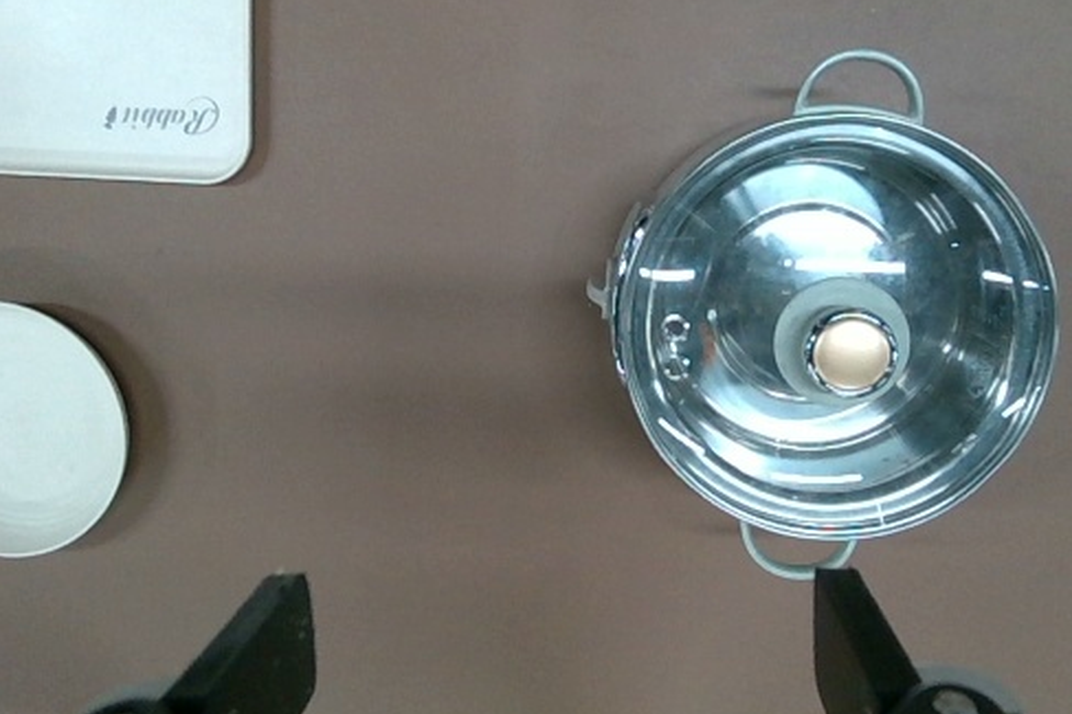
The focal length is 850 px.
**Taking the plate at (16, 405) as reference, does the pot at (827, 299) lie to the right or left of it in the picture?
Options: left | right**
right

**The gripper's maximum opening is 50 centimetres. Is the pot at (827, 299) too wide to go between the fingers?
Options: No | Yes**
No

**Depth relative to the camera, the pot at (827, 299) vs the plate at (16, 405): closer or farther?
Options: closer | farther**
closer

